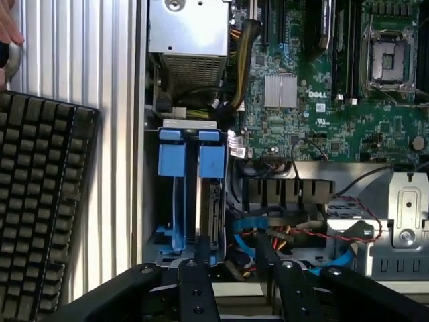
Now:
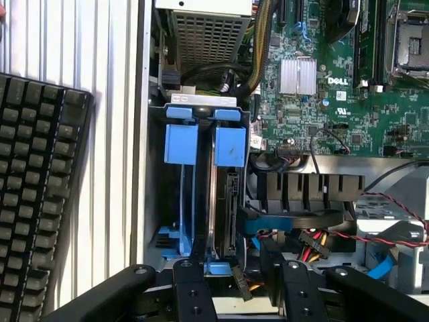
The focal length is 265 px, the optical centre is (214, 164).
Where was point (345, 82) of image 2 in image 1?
[324, 95]
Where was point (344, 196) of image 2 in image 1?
[316, 199]
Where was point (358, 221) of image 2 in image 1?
[329, 220]
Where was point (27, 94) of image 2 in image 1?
[43, 112]
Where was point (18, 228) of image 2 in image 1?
[37, 228]
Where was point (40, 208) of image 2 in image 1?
[56, 210]
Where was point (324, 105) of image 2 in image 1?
[305, 116]
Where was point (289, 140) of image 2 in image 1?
[273, 148]
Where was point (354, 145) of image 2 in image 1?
[333, 152]
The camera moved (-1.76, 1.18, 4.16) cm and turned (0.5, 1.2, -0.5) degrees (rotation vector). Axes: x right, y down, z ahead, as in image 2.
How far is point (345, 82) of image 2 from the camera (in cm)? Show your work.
Match in image 1: (324, 95)
Lens distortion: small
Without the rotation = (324, 95) rotated by (-0.5, -1.2, 0.5) degrees = (318, 99)
Shift in x = 318 − 345 = -27 px
Pixels from centre = 318 − 214 = 104 px
Depth = (focal length × move right − pixels from centre × move ahead) ÷ shift = (265 × (-1.76) − 104 × 4.16) ÷ (-27) = (-466.4 − 432.64) ÷ (-27) = -899.04 ÷ (-27) = 33.3 cm
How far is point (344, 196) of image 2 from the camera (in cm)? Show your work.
Match in image 1: (316, 199)
Lens distortion: small
Without the rotation = (316, 199) rotated by (-0.5, -1.2, 0.5) degrees = (309, 202)
Shift in x = 309 − 344 = -35 px
Pixels from centre = 309 − 214 = 95 px
Depth = (focal length × move right − pixels from centre × move ahead) ÷ shift = (265 × (-1.76) − 95 × 4.16) ÷ (-35) = (-466.4 − 395.2) ÷ (-35) = -861.6 ÷ (-35) = 24.6 cm
